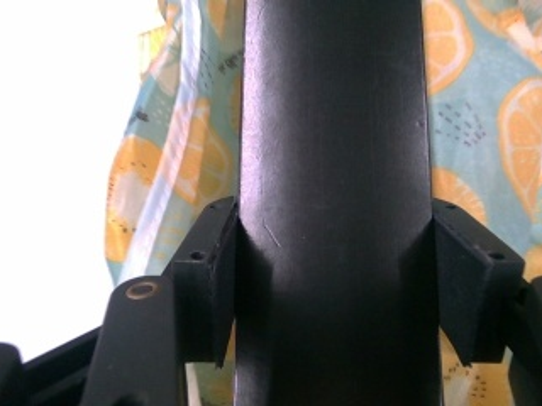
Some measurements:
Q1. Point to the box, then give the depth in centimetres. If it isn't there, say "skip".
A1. (329, 170), 8.8 cm

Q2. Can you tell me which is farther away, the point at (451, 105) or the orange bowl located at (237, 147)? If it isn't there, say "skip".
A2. skip

